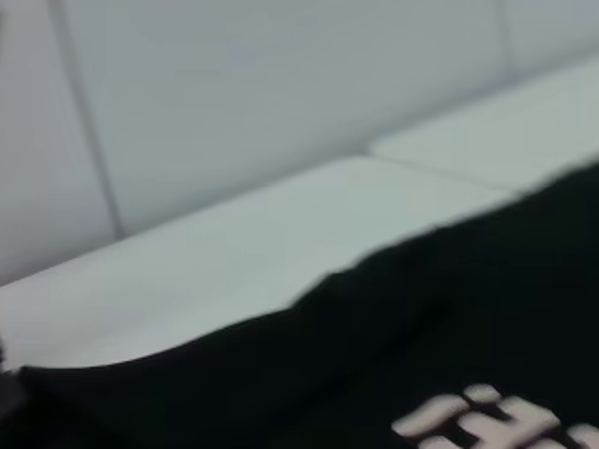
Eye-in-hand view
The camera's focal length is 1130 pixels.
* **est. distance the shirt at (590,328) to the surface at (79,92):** 0.45 metres.
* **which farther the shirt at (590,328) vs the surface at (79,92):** The surface at (79,92).
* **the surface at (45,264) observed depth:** 0.86 metres.
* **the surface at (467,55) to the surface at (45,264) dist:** 0.41 metres.
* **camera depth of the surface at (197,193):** 0.90 metres.
